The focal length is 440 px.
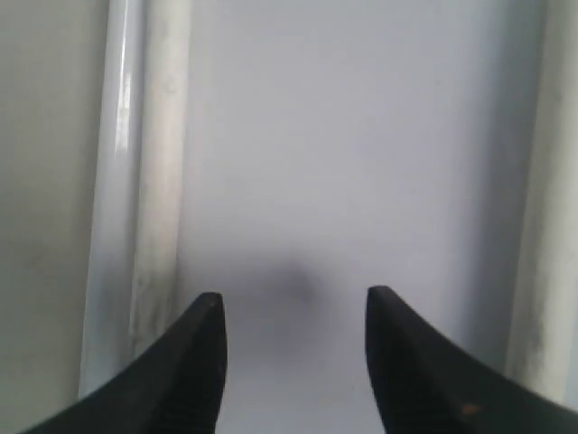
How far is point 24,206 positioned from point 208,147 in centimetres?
9.2

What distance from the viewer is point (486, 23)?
12.2 cm

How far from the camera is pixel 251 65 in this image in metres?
0.146

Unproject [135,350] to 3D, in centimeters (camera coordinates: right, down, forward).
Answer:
(-5.8, 5.7, 17.1)

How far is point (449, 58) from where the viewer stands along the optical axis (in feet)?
0.415

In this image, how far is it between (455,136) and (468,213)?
2.2 centimetres

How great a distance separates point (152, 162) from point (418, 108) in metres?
0.094

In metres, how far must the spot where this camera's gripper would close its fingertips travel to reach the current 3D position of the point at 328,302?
0.029

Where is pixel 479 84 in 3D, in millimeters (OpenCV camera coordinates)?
(53, -32, 125)

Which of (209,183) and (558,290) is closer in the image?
(558,290)

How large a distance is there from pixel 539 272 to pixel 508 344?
0.023m

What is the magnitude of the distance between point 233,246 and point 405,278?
59 millimetres

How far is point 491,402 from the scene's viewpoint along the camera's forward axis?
2.62 inches

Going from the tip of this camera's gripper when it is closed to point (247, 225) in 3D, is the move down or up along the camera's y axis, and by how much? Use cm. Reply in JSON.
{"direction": "up", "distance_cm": 2.5}

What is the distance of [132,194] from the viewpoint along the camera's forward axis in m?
0.165

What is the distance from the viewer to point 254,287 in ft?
0.509

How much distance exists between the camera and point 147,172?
16.3 centimetres

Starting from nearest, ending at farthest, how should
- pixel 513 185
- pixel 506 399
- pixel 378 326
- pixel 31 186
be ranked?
pixel 506 399 < pixel 378 326 < pixel 513 185 < pixel 31 186

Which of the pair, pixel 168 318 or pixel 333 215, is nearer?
pixel 333 215

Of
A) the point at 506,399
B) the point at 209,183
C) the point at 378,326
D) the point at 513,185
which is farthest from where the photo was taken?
the point at 209,183

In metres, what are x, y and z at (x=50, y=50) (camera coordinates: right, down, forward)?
(-0.093, -0.059, 0.176)

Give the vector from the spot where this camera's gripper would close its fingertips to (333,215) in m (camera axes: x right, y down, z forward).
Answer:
(0.013, -0.029, 0.023)

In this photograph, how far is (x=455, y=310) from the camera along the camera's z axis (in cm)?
13.4

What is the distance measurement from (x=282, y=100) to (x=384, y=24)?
3.8cm

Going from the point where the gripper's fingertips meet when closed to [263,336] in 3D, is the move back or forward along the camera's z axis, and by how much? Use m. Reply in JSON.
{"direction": "forward", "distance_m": 0.036}

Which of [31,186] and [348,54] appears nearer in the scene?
[348,54]

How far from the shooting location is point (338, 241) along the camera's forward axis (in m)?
0.143
